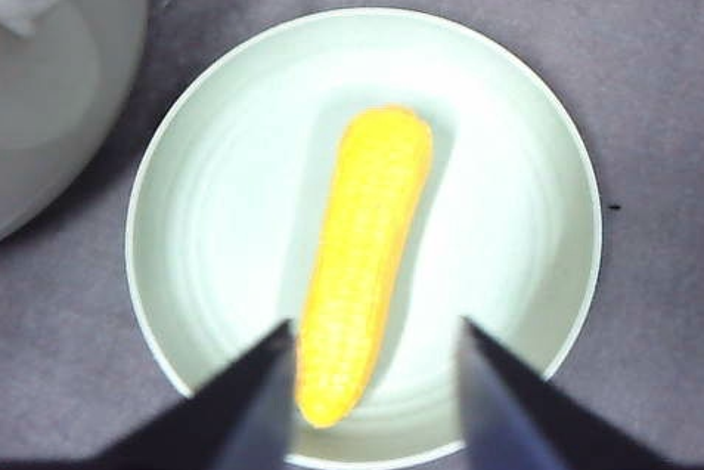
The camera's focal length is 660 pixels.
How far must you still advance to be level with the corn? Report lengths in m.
around 0.119 metres
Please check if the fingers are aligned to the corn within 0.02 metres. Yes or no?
no
